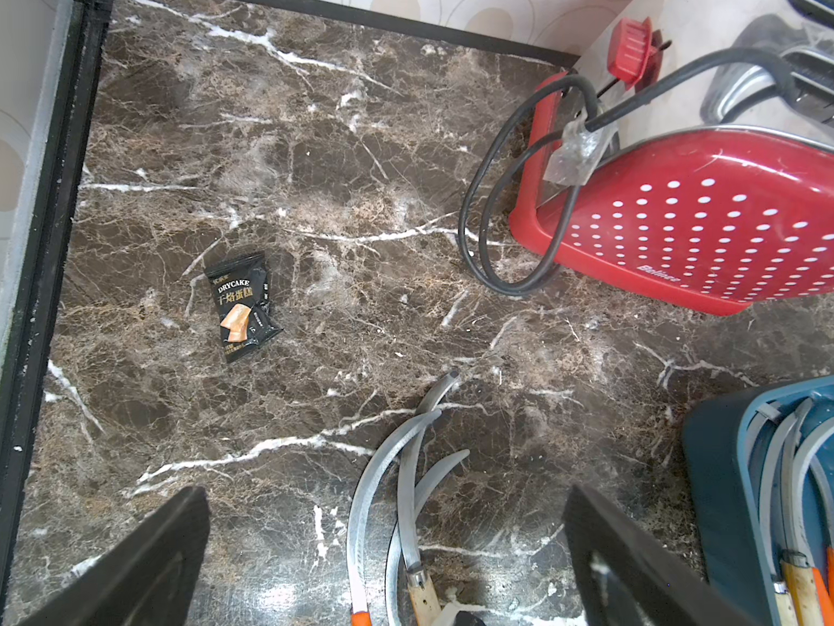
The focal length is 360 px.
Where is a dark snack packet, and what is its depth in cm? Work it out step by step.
Location: (238, 277)
Edge pixels: (232, 259), (254, 350)
Size in pixels = sqrt((254 - 232)^2 + (350 - 259)^2) = 94 px
Actual size: about 7.6 cm
Depth = focal length * actual size / size in pixels = 360 * 7.6 / 94 = 29.1 cm
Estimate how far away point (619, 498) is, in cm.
36.1
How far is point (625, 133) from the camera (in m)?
0.252
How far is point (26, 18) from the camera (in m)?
0.337
